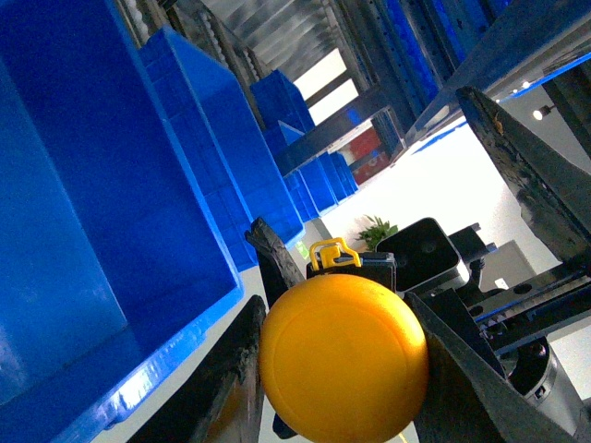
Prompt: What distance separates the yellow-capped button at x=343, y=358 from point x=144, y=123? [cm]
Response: Estimated: 42.3 centimetres.

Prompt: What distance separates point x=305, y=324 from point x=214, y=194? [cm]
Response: Estimated: 53.7 centimetres.

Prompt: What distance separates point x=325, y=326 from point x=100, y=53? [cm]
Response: Estimated: 47.4 centimetres.

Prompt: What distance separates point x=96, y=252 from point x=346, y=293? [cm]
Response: Estimated: 46.2 centimetres.

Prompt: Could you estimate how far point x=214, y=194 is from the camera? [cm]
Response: Close to 59.4 centimetres.

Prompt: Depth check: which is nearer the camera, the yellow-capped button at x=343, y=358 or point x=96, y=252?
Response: That's the yellow-capped button at x=343, y=358.

